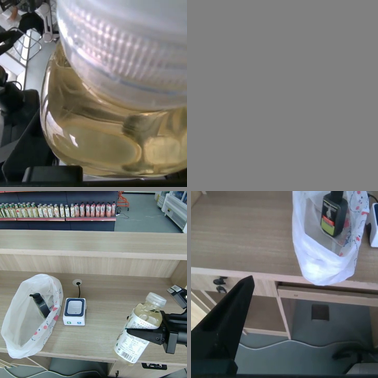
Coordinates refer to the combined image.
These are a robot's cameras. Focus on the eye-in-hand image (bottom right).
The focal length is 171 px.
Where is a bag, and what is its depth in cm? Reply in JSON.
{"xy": [321, 261], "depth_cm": 33.3}
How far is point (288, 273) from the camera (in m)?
0.42
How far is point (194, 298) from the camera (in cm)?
63.9
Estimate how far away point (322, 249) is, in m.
0.32
